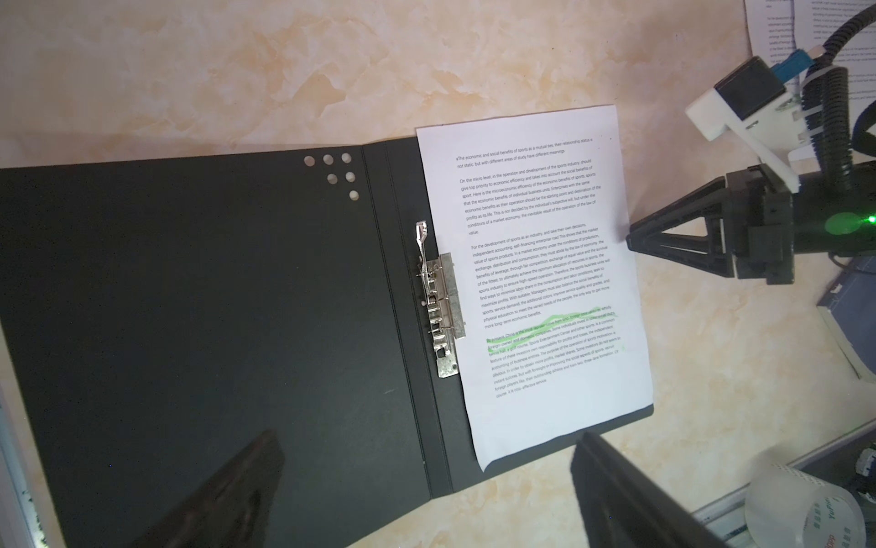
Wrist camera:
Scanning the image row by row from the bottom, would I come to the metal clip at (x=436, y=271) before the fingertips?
No.
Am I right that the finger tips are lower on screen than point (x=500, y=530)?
No.
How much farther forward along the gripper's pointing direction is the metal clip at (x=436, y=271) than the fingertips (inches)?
Around 7.1 in to go.
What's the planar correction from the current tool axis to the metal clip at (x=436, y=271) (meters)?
Move 0.011 m to the right and 0.030 m down.
